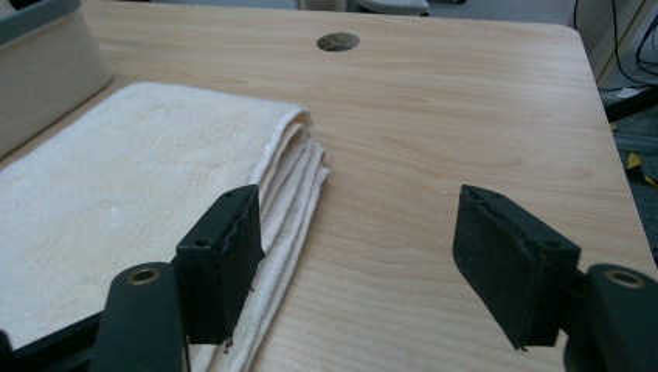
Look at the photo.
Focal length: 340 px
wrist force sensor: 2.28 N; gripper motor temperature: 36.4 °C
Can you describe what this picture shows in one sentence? A black two-fingered gripper is open above a light wood-grain table, with a folded cream towel on the left and part of a pale container behind it.
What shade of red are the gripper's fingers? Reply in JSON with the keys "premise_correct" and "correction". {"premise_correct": false, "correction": "The gripper's fingers are black, not red."}
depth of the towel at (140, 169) approximately 7.4 inches
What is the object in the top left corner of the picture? It is part of a pale container with a grey-blue rim.
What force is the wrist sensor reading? 2.28 N
